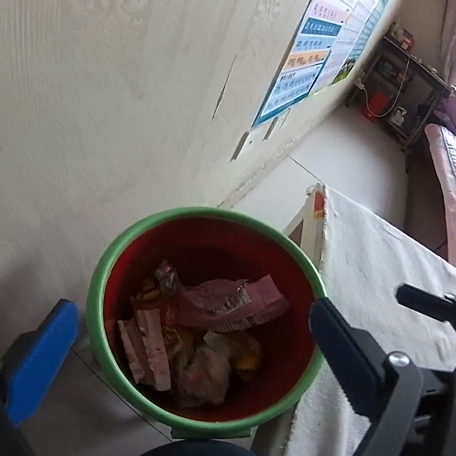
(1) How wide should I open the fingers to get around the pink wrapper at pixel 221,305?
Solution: The physical width of the pink wrapper at pixel 221,305 comes out to 6.4 cm.
